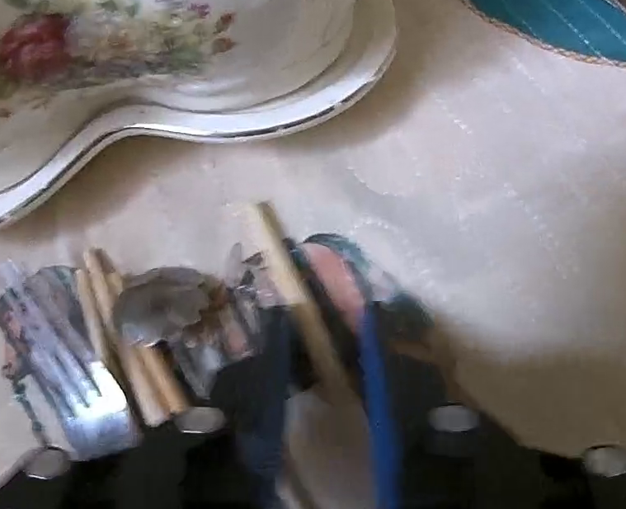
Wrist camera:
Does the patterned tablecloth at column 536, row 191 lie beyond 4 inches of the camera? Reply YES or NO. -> YES
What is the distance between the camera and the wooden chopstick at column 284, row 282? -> Looks like 5.4 inches.
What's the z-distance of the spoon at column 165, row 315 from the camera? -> Depth: 5.3 inches.
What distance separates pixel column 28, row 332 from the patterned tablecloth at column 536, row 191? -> I get 6.2 inches.
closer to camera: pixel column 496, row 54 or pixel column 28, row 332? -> Pixel column 28, row 332 is closer.
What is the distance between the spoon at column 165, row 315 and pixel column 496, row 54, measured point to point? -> ~5.6 inches
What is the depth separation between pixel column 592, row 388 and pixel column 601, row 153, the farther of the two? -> By about 1.2 inches.
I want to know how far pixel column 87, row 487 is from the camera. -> That's 2.8 inches.
